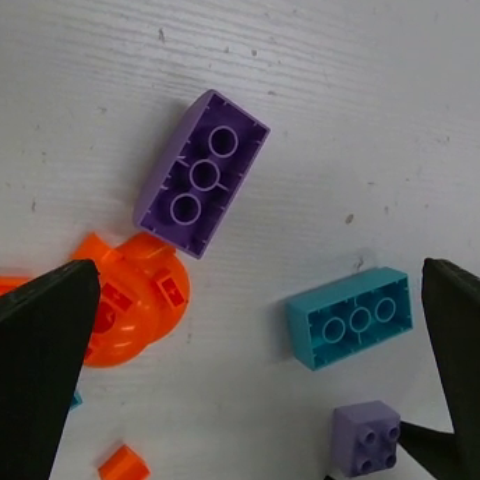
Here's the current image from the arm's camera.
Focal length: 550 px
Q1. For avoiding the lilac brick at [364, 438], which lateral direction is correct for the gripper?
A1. left

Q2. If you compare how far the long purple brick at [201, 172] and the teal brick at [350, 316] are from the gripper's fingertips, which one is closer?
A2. the long purple brick

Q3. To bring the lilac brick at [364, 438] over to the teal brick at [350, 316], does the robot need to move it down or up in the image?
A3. up

